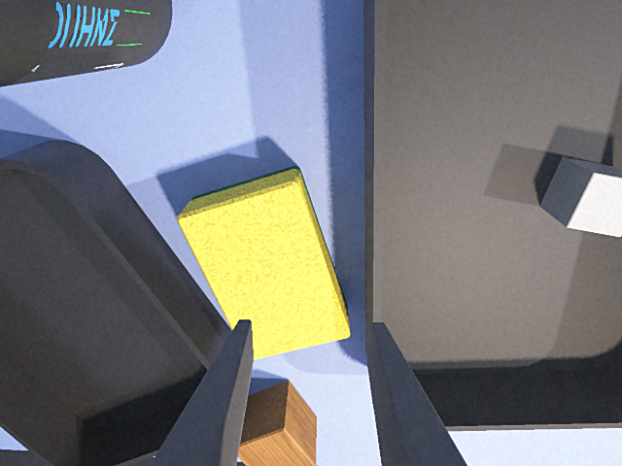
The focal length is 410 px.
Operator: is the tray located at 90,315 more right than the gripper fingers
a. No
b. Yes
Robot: a
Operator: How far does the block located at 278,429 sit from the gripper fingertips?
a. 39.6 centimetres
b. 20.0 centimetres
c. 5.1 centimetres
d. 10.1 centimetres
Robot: b
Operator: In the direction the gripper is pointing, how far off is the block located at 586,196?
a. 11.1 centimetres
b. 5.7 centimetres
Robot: a
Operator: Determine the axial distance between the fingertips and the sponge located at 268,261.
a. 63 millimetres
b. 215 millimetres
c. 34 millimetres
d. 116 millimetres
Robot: d
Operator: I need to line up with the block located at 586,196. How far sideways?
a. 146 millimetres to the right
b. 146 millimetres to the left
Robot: a
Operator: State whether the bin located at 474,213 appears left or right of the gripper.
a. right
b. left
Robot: a
